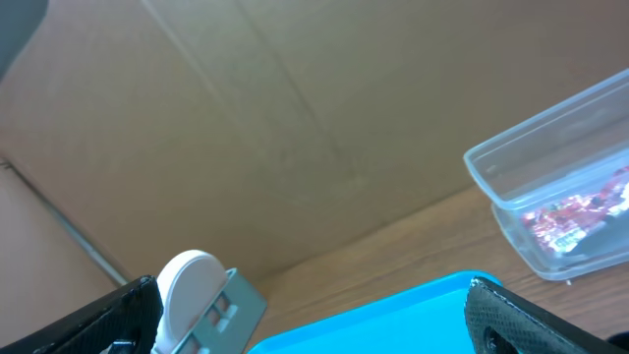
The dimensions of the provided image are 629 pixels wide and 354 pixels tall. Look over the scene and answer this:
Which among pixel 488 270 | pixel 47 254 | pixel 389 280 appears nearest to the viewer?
pixel 488 270

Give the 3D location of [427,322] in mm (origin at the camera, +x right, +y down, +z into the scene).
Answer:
(140, 178, 385)

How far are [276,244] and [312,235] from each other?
3.63 inches

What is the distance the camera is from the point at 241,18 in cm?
56.1

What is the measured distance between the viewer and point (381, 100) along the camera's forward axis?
1.865 ft

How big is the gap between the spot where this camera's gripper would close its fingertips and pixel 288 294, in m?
0.605

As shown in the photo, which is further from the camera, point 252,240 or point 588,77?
point 252,240

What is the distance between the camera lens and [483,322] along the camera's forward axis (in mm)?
85

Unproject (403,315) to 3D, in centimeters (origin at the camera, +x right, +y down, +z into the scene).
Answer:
(12.1, 18.4, 41.9)

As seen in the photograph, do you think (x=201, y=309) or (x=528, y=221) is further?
(x=201, y=309)

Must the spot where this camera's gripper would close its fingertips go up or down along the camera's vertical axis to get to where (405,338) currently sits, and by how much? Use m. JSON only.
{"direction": "down", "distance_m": 0.163}

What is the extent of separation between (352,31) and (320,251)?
0.460 meters

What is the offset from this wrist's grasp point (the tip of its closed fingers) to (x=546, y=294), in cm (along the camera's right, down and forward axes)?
(24.3, 8.8, 23.1)

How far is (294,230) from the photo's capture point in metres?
0.721

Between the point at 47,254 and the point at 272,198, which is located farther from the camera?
the point at 47,254

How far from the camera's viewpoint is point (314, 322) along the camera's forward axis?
49.6 cm

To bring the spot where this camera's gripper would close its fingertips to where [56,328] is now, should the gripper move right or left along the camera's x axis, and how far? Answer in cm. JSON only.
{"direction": "left", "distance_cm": 5.0}

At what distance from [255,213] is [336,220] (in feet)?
0.609

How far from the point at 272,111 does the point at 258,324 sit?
41.8 centimetres

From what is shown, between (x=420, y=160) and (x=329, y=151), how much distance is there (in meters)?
0.172

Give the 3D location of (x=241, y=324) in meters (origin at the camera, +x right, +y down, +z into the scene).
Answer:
(-0.134, 0.282, 0.603)

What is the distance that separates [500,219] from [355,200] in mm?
271

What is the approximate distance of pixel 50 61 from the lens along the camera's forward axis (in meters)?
0.668

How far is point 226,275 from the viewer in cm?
63.6

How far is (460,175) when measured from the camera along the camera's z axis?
59.5 centimetres

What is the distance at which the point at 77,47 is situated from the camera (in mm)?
642

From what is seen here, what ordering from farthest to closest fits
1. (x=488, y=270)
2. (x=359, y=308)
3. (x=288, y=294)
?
(x=288, y=294)
(x=359, y=308)
(x=488, y=270)
